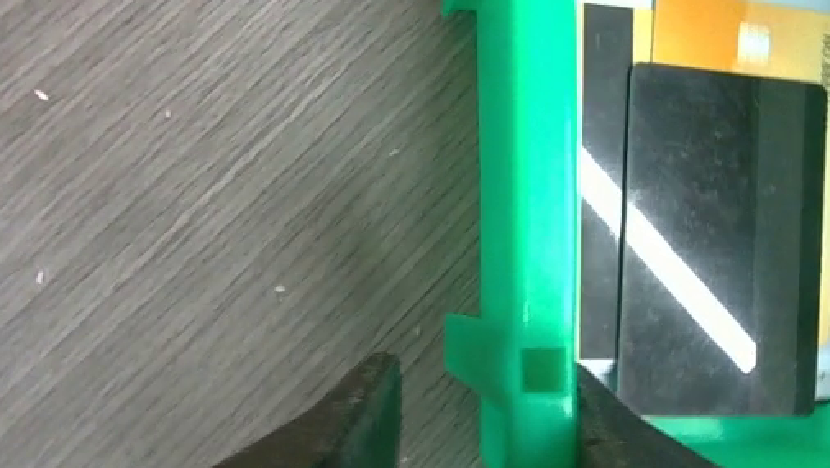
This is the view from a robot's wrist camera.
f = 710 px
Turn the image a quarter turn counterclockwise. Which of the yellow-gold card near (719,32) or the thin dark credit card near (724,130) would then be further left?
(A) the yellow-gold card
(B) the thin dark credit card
(A)
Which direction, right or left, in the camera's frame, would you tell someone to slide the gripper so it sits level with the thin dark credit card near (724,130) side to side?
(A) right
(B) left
(A)
